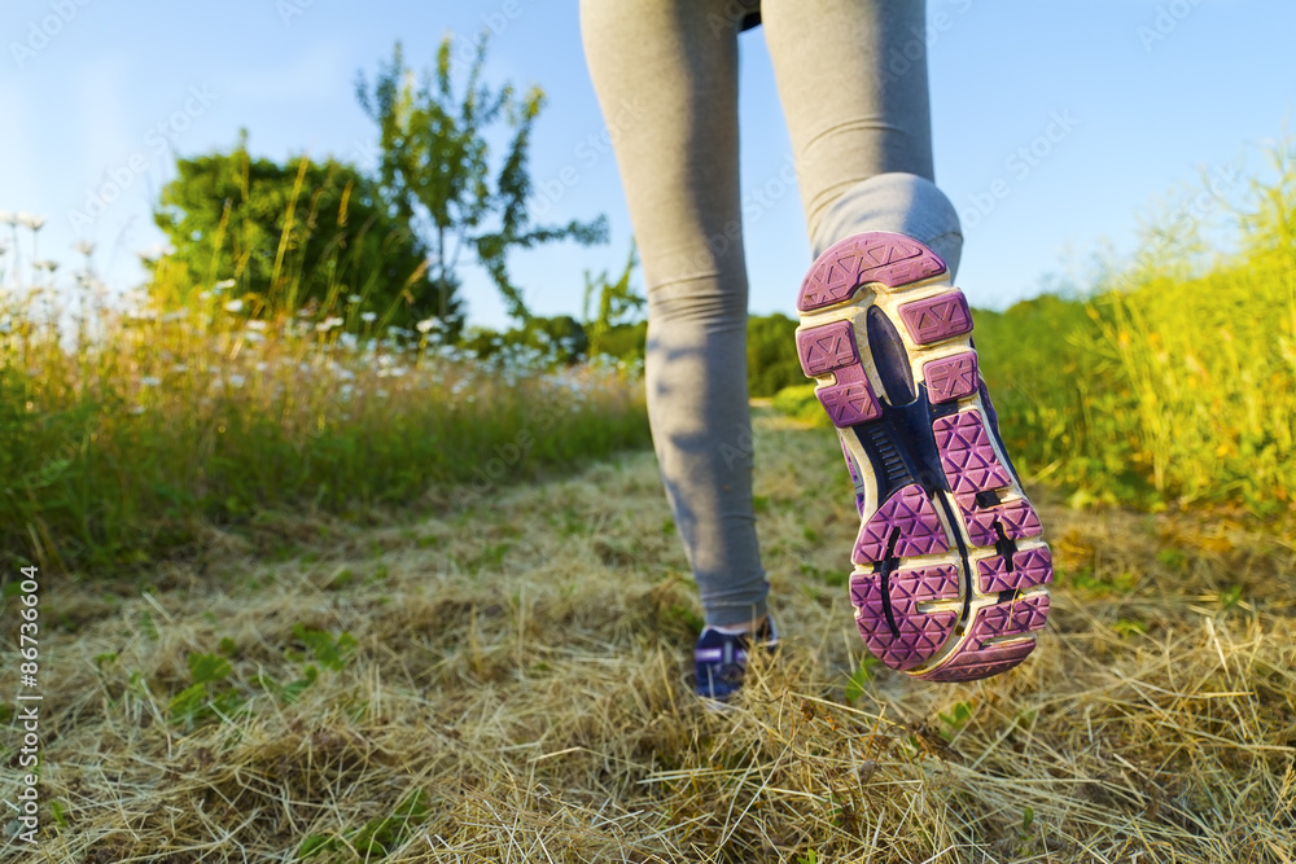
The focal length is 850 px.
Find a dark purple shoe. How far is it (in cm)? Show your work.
Location: (922, 465)
Opposite edges: (859, 236), (980, 675)
Span in pixels = √((980 - 859)² + (675 - 236)²) = 455 px
True span ≈ 25.5 cm
Depth = focal length × true span / span in pixels = 850 × 25.5 / 455 = 47.6 cm
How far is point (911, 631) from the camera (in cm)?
48.0
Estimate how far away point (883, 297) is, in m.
0.48
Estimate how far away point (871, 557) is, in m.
0.48
